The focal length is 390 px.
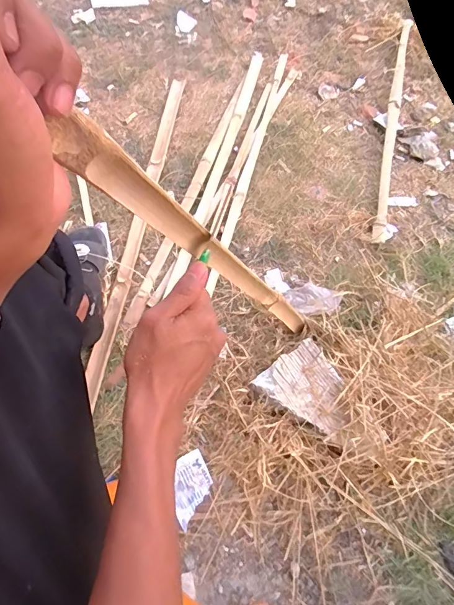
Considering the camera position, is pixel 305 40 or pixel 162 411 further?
pixel 305 40

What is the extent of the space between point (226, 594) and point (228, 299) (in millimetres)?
473

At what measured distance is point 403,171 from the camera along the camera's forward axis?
3.123ft

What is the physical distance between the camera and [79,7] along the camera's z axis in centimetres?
118.6

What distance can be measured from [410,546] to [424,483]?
0.095 m

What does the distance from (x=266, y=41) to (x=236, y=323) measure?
0.880 m

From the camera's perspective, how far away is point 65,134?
190mm

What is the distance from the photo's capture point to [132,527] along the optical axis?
9.86 inches

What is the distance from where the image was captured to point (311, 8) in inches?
46.86

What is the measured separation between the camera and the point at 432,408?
629mm

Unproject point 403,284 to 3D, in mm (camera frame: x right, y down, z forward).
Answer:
(363, -38, 804)

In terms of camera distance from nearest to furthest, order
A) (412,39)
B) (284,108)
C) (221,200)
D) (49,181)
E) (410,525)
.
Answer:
(49,181)
(410,525)
(221,200)
(284,108)
(412,39)

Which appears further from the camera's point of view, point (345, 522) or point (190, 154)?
point (190, 154)

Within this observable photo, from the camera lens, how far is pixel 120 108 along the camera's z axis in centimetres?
101.0

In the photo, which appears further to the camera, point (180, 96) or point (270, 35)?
point (270, 35)

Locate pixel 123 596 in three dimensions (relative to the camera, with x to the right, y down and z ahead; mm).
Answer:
(-62, 175, 233)

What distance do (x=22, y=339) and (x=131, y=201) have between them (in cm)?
13.5

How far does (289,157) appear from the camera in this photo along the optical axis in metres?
0.938

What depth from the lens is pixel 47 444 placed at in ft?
1.011

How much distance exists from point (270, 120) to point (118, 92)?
0.409 m

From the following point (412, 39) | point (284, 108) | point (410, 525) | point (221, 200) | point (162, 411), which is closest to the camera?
point (162, 411)

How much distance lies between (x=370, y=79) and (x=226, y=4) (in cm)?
50.1

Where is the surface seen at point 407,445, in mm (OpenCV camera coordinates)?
(286, 226, 618)
